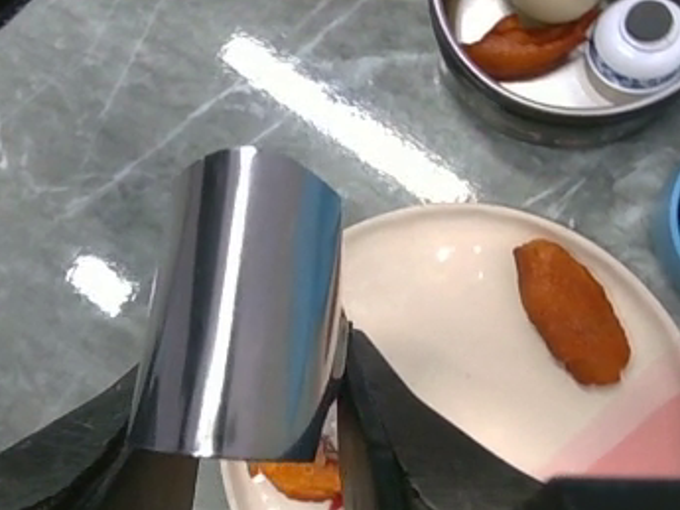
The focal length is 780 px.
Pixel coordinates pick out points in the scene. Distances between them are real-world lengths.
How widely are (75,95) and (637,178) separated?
277mm

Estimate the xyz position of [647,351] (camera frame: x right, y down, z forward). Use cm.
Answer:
(12.9, 4.1, 33.4)

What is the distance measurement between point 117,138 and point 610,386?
0.261m

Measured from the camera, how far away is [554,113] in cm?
29.4

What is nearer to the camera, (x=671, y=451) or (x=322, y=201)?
(x=322, y=201)

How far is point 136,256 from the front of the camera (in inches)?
15.03

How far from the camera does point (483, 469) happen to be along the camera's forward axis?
0.083m

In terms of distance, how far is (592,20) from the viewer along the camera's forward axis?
340mm

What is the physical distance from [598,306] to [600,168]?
0.217ft

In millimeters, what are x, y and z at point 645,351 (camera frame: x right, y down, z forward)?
(128, 41, 334)

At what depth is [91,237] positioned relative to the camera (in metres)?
0.386

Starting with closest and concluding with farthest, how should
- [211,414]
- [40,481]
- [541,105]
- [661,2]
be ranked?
[40,481], [211,414], [541,105], [661,2]

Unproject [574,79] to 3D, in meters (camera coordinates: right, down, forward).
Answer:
(0.103, -0.078, 0.348)

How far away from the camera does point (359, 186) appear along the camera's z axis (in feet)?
1.208

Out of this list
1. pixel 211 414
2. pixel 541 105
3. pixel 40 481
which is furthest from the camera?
pixel 541 105

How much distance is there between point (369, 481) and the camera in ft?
0.291

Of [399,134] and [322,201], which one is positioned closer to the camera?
[322,201]

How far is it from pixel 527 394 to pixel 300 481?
0.106m

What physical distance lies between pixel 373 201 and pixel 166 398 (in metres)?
0.270

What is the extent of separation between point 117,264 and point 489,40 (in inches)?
8.14

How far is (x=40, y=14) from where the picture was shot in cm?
40.0

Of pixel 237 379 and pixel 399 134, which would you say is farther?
pixel 399 134

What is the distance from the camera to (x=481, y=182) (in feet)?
1.180
